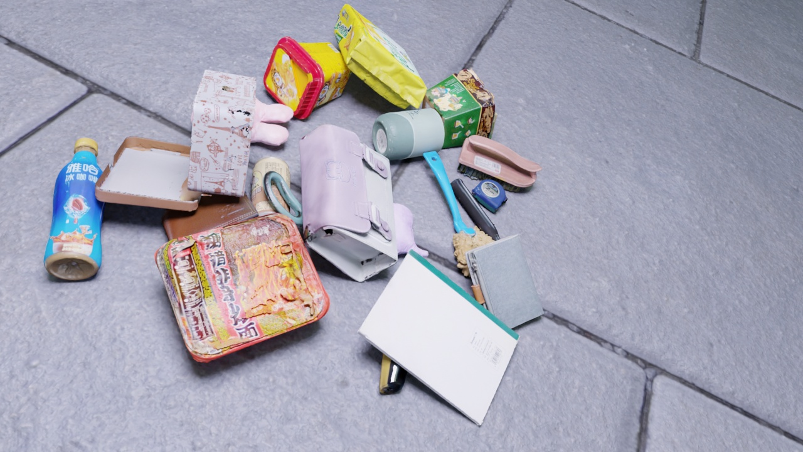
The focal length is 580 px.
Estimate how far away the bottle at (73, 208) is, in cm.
78.4
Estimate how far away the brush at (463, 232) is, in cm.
95.2
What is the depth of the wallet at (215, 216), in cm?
80.6
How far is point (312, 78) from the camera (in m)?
0.971
